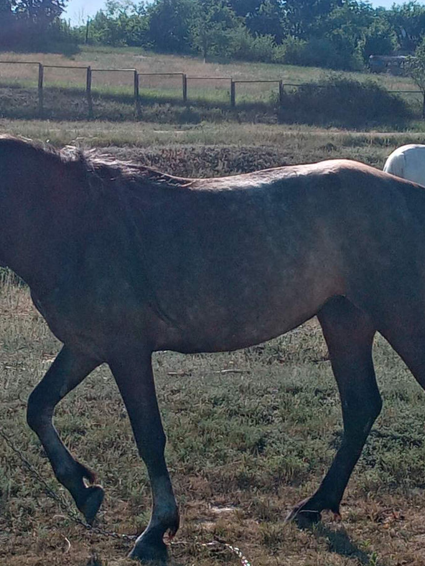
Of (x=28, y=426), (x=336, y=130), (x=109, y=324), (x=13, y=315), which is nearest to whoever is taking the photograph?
(x=109, y=324)

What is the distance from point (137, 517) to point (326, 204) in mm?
2165

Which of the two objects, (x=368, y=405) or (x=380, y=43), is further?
(x=380, y=43)

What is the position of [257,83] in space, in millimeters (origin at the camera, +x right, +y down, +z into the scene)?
(2204, -9675, 41122)

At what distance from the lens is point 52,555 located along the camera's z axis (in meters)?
4.62

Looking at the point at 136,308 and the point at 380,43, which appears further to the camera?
the point at 380,43

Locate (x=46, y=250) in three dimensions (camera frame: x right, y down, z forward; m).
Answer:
(-0.90, -0.18, 4.61)

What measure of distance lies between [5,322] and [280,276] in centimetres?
545

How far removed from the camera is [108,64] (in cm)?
4685

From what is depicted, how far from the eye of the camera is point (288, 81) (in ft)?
138

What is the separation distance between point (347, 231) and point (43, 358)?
405cm

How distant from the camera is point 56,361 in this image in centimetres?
486

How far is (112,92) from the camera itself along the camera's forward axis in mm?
35117

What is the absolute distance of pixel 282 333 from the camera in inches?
196

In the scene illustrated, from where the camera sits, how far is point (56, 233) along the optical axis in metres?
4.64

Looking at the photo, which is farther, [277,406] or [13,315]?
[13,315]

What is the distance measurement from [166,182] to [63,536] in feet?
6.95

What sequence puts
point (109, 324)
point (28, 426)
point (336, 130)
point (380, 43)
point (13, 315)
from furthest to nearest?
point (380, 43), point (336, 130), point (13, 315), point (28, 426), point (109, 324)

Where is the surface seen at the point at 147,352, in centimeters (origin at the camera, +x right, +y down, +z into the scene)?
(-35, 38, 463)

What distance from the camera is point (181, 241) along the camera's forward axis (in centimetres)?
473

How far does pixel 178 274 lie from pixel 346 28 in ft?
219

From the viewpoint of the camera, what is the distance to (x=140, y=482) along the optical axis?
18.0 ft

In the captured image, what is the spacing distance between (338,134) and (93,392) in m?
22.7
